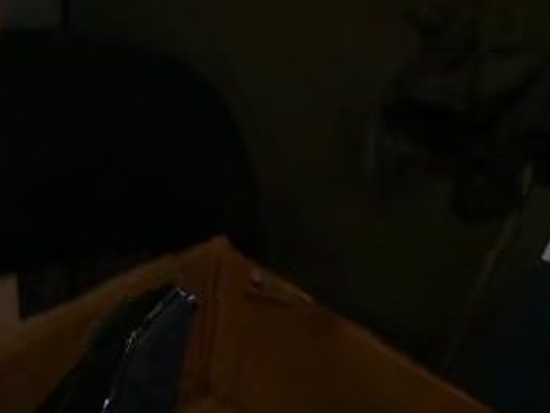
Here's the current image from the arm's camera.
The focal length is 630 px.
- Please report the distance between the lens and point (37, 130). Report lengths in cm. Answer in JSON.
- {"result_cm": 48.4}
- What is the depth value of point (80, 316) in cm? Answer in JSON.
- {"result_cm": 46.0}
- please estimate depth for point (97, 409)
Report lengths in cm. Answer in JSON.
- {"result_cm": 7.6}
- Which one is closer up, point (164, 379) or point (261, 318)? Answer in JSON.
- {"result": "point (164, 379)"}
- What distance separates point (37, 130) from point (164, 379) in cm? Answer in JSON.
- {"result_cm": 42.8}
- So is point (241, 238) further from the camera than 35 centimetres, would you say? Answer in JSON.
- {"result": true}
